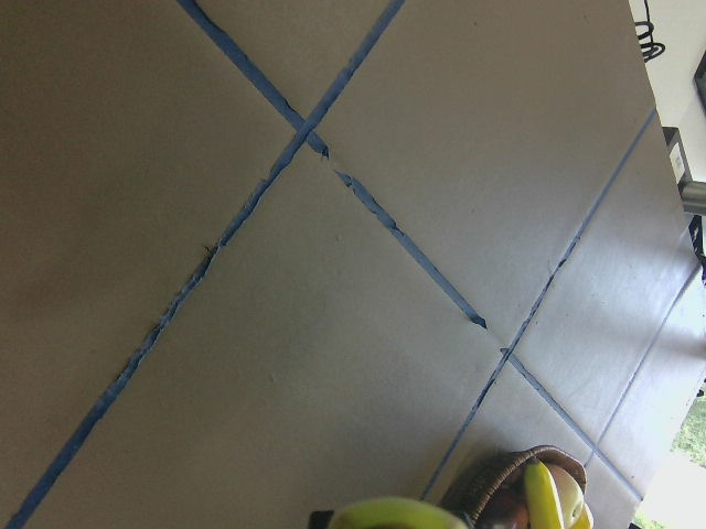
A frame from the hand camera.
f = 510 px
How far does the point at (110, 122) lie from the point of view of this shot? Answer in a sentence.

It's roughly 29.4 centimeters from the lens.

Which is the more distant of the point at (338, 213) and the point at (97, 103)? Tell me briefly.

The point at (338, 213).

Depth reading at the point at (584, 60)? Answer in a sentence.

The point at (584, 60) sits about 56.4 centimeters away.

